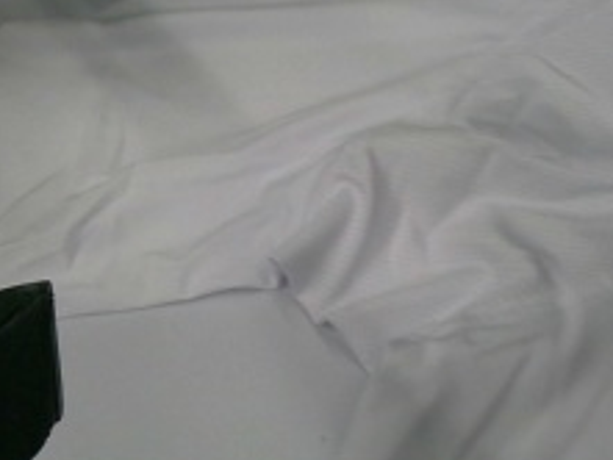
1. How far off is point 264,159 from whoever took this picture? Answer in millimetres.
257 millimetres
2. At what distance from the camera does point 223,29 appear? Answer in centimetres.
30.9 centimetres
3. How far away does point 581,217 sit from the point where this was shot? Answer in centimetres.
20.3 centimetres
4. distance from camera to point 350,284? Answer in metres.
0.213 metres
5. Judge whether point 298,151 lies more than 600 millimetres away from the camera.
nope
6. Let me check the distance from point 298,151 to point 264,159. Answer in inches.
0.6 inches
